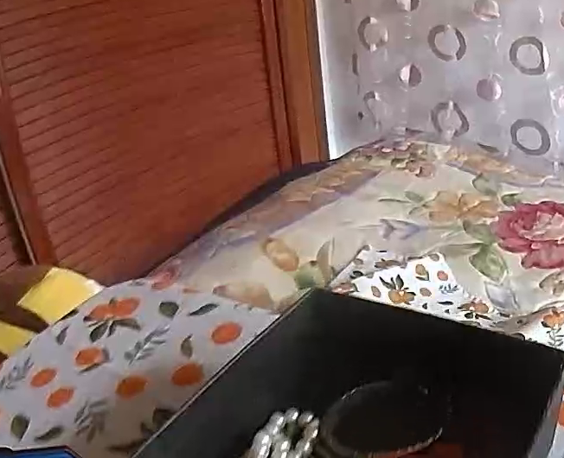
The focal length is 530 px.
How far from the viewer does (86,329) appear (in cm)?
38.4

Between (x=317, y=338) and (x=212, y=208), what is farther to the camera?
(x=212, y=208)

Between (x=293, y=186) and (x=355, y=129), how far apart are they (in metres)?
1.203

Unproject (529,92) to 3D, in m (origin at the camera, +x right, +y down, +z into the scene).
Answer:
(0.886, -0.555, 1.809)

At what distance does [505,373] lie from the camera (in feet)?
0.654

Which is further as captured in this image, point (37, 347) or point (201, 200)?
point (201, 200)

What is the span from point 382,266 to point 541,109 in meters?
1.294

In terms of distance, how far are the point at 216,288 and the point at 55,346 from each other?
45.7 centimetres

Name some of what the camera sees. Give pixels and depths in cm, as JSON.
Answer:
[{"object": "floral quilt", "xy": [554, 231], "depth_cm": 96.6}]

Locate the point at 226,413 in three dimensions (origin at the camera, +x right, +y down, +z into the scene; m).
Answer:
(-0.025, 0.076, 0.215)

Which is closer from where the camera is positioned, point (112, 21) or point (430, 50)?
point (112, 21)

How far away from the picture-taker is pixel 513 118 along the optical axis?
1.889m

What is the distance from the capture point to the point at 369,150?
1412 mm

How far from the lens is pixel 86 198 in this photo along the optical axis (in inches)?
37.41

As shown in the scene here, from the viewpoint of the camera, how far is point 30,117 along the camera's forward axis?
0.832 meters

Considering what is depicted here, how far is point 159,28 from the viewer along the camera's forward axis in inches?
40.17

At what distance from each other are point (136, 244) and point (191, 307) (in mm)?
716

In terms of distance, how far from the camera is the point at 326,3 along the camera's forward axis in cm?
218.1
